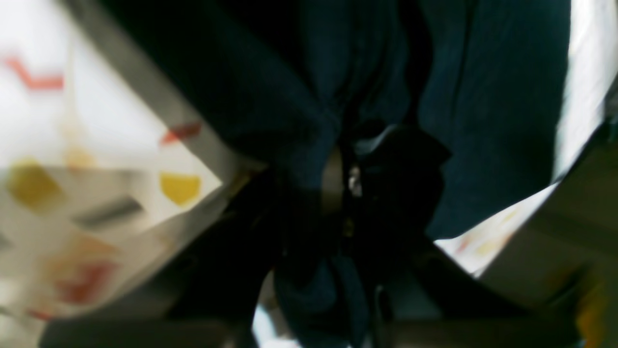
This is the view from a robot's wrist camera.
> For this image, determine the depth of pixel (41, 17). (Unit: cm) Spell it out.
Six centimetres.
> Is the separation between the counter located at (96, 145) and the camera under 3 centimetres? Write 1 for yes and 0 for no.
0
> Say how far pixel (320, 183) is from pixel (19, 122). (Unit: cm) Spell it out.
Eight centimetres.
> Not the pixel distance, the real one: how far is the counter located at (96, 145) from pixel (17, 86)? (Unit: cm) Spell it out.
Two centimetres.
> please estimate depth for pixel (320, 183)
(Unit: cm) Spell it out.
Ten centimetres.
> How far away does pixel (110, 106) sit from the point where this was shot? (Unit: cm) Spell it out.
Seven centimetres.
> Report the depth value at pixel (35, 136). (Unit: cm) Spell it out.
Seven centimetres.
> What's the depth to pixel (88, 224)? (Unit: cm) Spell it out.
Eight centimetres.
